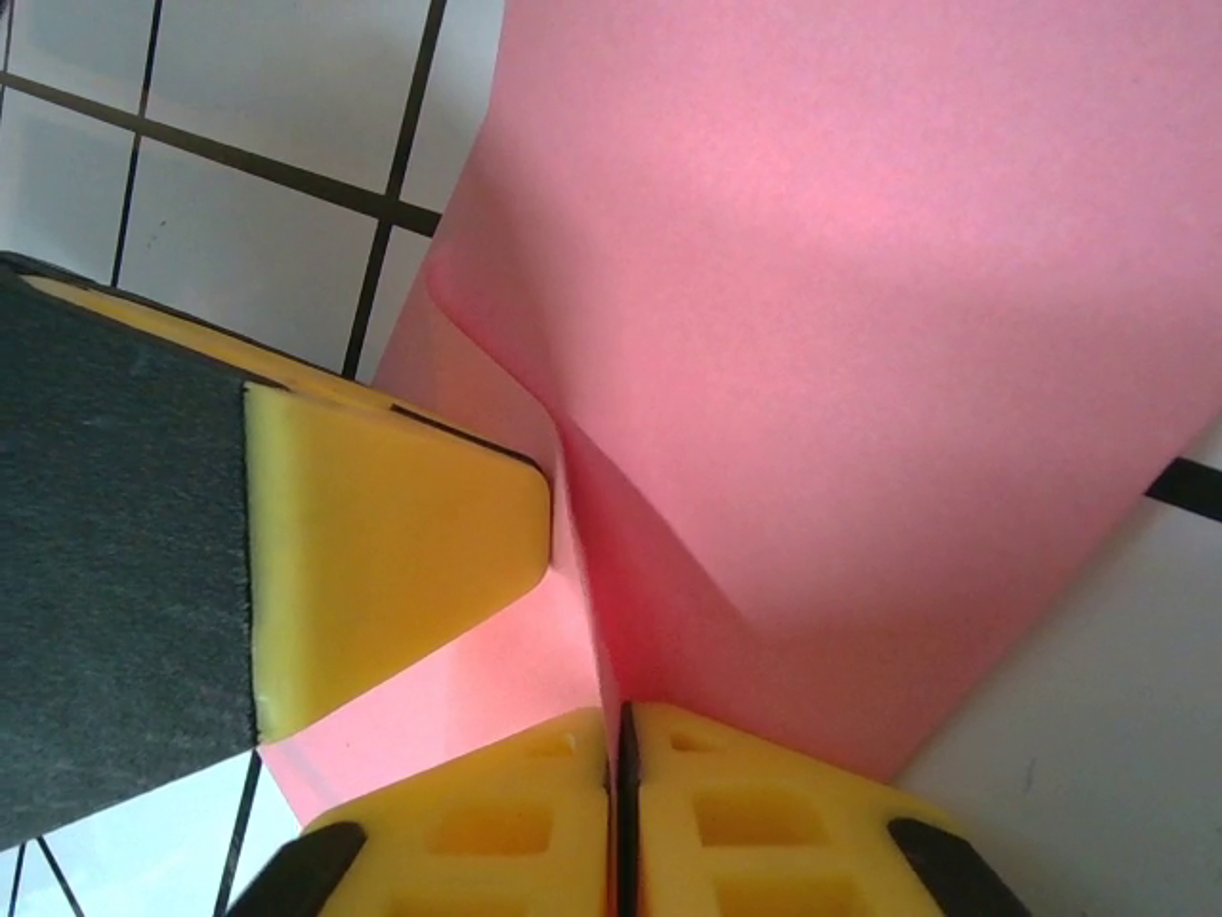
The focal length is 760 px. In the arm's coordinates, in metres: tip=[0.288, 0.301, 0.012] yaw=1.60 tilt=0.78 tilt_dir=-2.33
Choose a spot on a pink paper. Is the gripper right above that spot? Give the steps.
Pink paper: at (846, 281)
Spot straight below the gripper: (641, 738)
Gap right in the image ≈ 0.030 m
Gap up in the image ≈ 0.052 m
Image right, in the arm's axes = (cos(yaw), sin(yaw)) = (cos(1.60), sin(1.60)) = (-0.029, 1.000)
Image up, in the arm's axes = (-sin(yaw), cos(yaw)) = (-1.000, -0.029)
Move = gap right * image right + gap up * image up = 0.030 * (-0.029, 1.000) + 0.052 * (-1.000, -0.029) = (-0.053, 0.028) m
Goal = tip + move = (0.288, 0.301) + (-0.053, 0.028) = (0.235, 0.329) m
Distance to move = sqrt((-0.053)^2 + 0.028^2) = 0.060 m
Lined up (within 0.02 m)? 0.060 >= 0.02, so no
